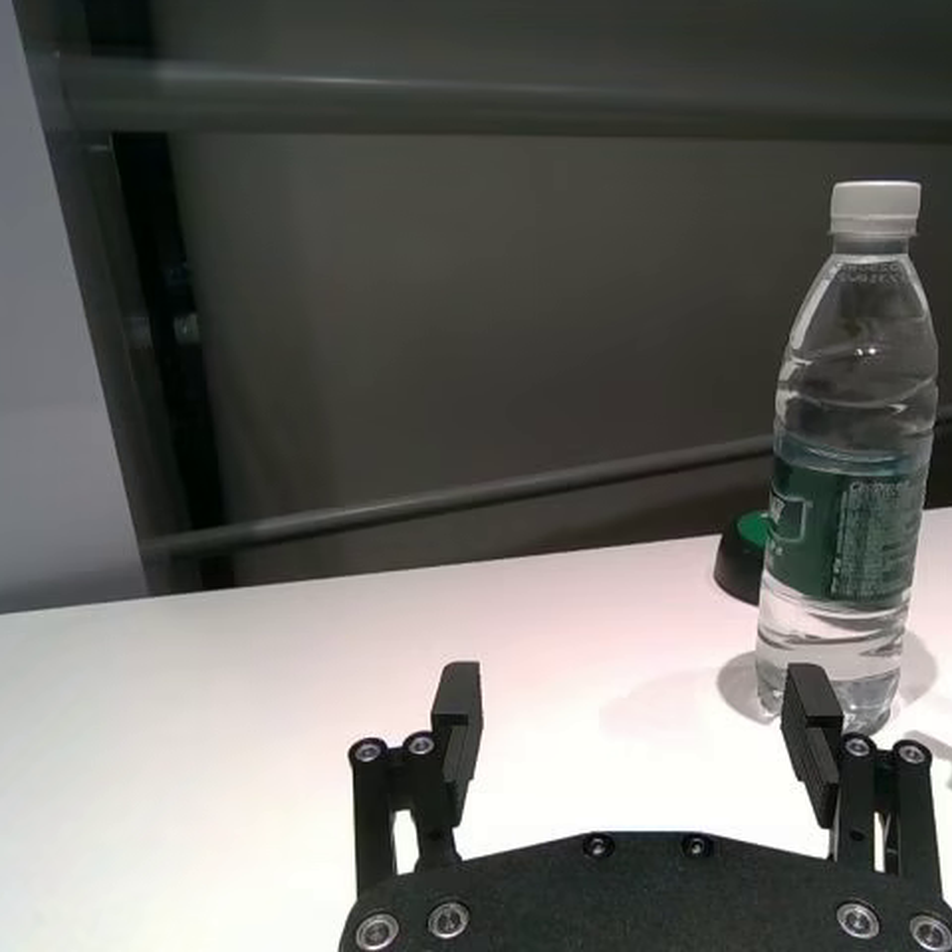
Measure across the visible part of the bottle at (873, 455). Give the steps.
True size ≈ 5.6 cm
Opposite edges: (774, 448), (928, 460)
Size in pixels = √((928 − 774)² + (460 − 448)²) = 154 px
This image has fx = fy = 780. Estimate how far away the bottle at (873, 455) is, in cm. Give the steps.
Distance = focal length × true size ÷ size in pixels = 780 × 5.6 ÷ 154 = 28.4 cm
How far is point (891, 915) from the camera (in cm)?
9.5
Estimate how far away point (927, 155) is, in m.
1.069
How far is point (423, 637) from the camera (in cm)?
40.9
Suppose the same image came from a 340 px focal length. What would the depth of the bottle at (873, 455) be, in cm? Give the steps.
Distance = focal length × true size ÷ size in pixels = 340 × 5.6 ÷ 154 = 12.4 cm
